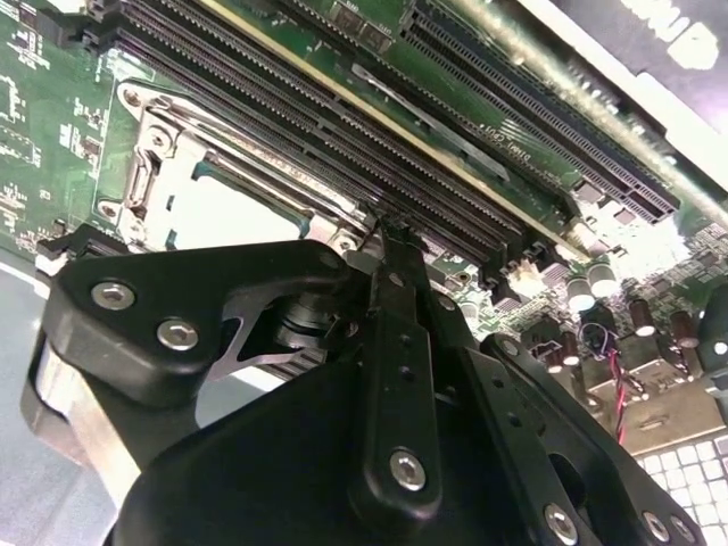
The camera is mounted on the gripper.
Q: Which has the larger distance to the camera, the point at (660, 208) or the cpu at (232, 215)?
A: The cpu at (232, 215)
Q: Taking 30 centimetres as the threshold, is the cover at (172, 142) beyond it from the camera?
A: Nope
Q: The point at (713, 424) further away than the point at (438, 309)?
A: Yep
